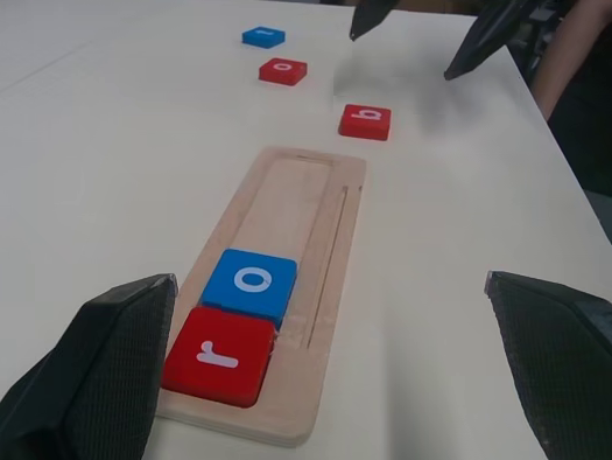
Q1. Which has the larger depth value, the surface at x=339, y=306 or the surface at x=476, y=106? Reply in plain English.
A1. The surface at x=476, y=106 is deeper.

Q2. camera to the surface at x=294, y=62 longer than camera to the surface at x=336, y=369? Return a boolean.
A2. true

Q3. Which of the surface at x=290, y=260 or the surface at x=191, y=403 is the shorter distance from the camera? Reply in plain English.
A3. That would be the surface at x=191, y=403.

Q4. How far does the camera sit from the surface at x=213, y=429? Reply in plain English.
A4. Roughly 128 mm.

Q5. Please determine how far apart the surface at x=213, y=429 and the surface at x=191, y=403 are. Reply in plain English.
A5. My estimate is 10 mm.

